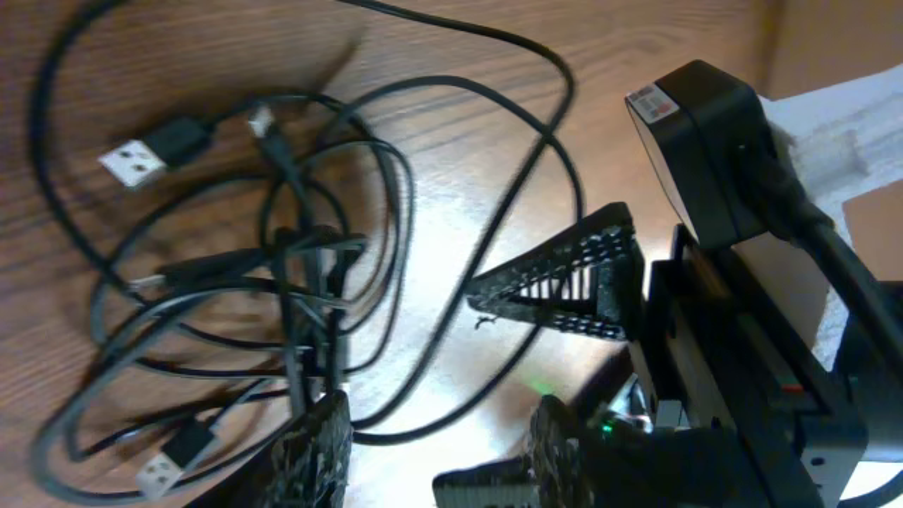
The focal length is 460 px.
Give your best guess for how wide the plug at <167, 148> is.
About 12mm.
